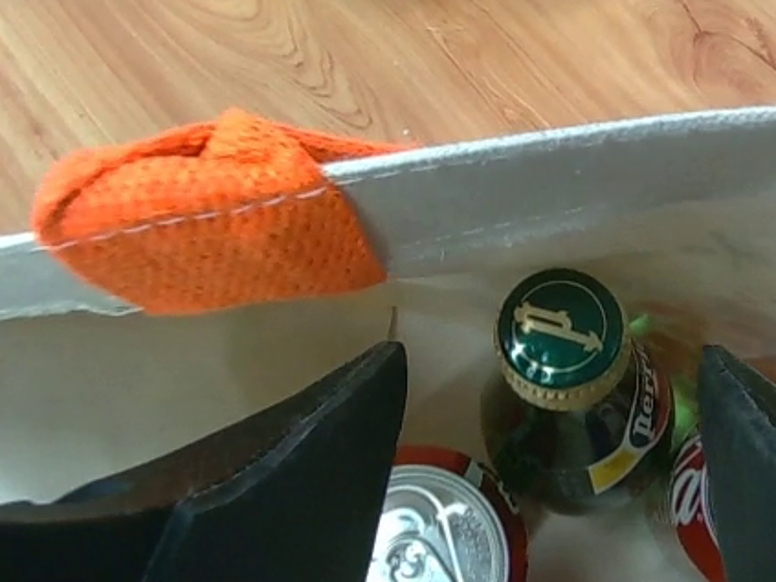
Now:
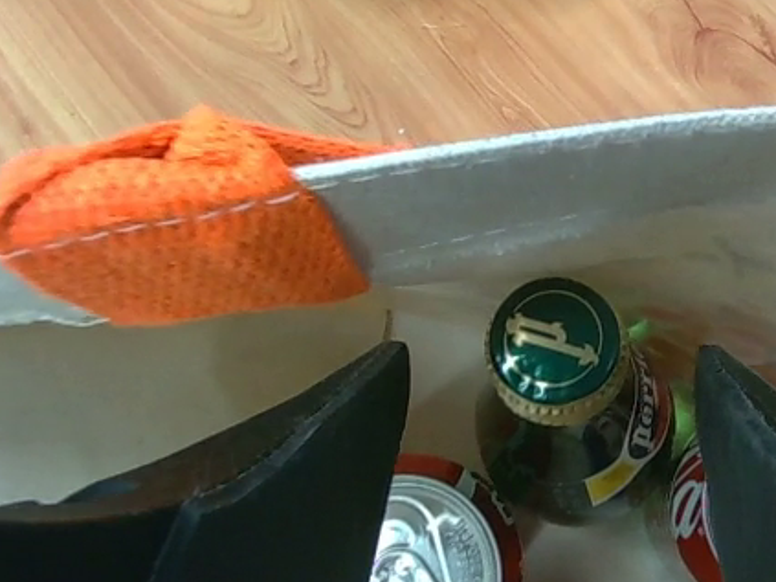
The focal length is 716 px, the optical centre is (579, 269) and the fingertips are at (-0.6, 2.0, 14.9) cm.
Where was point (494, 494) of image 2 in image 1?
[500, 485]
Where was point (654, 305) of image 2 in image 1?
[653, 300]
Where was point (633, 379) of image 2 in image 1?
[634, 369]
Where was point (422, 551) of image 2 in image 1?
[432, 539]
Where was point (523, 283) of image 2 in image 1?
[530, 274]
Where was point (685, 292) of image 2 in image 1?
[683, 286]
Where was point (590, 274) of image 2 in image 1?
[594, 266]
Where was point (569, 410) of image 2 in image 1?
[574, 394]
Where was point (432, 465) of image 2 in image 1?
[440, 455]
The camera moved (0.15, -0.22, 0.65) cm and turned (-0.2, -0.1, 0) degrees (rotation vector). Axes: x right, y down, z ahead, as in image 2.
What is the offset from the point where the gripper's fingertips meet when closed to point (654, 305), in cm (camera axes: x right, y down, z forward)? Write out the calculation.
Same point in image 1: (653, 300)
Lens distortion: small
With the camera's turn undone = (653, 300) rotated by (0.2, 0.1, 0) degrees = (654, 298)
Disparity in y = 298 - 305 = -7 px, too small to triangulate
Depth by eye ~ 21.1 cm
Right of the camera = (x - centre x) * depth / focal length = (654 - 579) * 21.1 / 716 = 2.2 cm
Down from the camera = (y - centre y) * depth / focal length = (305 - 269) * 21.1 / 716 = 1.1 cm
Offset = (right, down, depth) - fingertips = (2.2, 1.1, 21.1) - (-0.6, 2.0, 14.9) = (2.8, -0.9, 6.2) cm
Is that point where the fingertips would close? no
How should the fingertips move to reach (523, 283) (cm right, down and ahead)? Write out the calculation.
Same point in image 1: (530, 274)
Lens distortion: small
With the camera's turn undone = (530, 274) rotated by (0.2, 0.1, 0) degrees = (531, 272)
Disparity in y = 272 - 283 = -11 px
Pixels from centre = 272 - 269 = 3 px
Depth = (focal length * move down - pixels from centre * move ahead) / disparity = (716 * (-0.22) - 3 * 0.65) / (-11) = (-157.52 - 1.95) / (-11) = -159.47 / (-11) = 14.5 cm
Right of the camera = (x - centre x) * depth / focal length = (523 - 579) * 14.5 / 716 = -1.1 cm
Down from the camera = (y - centre y) * depth / focal length = (283 - 269) * 14.5 / 716 = 0.3 cm
Offset = (right, down, depth) - fingertips = (-1.1, 0.3, 14.5) - (-0.6, 2.0, 14.9) = (-0.5, -1.7, -0.4) cm
Is that point where the fingertips would close? maybe
